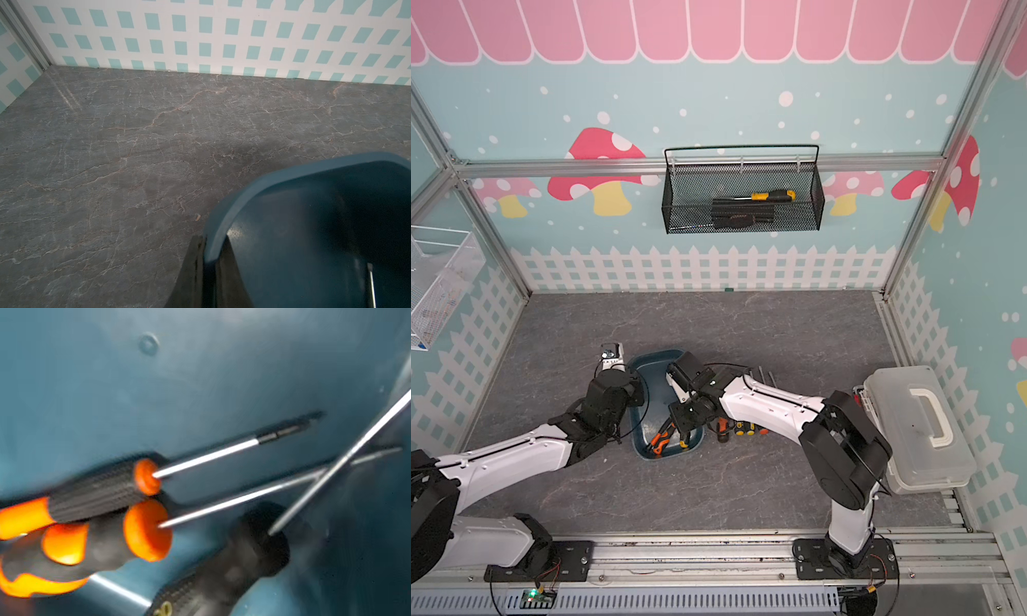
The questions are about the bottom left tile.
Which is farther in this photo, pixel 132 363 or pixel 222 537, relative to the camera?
pixel 222 537

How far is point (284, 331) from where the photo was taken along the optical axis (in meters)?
0.098

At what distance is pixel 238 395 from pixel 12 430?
0.078 metres

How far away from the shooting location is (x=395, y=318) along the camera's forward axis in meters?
0.091

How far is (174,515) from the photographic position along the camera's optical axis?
135mm

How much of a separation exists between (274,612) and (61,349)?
10.6cm

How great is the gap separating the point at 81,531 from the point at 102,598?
4.1 centimetres

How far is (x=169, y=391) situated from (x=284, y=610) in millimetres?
78

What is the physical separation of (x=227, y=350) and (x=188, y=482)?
4.2 cm

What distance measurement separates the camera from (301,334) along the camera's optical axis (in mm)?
97

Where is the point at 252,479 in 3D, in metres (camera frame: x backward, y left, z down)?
(-0.122, -0.013, 0.004)

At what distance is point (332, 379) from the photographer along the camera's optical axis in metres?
0.101

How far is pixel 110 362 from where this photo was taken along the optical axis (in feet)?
0.363

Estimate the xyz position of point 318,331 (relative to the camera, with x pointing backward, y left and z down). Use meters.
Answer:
(-0.096, -0.026, -0.029)

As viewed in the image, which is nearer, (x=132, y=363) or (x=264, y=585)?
(x=132, y=363)

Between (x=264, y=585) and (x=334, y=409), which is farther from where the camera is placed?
(x=264, y=585)

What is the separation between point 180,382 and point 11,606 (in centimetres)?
10.9

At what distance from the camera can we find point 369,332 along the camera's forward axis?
0.094 m

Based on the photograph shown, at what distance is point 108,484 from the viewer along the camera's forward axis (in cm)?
12.3

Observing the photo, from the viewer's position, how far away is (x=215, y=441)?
0.117 meters

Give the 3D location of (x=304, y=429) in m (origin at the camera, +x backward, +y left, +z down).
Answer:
(-0.106, -0.025, -0.008)
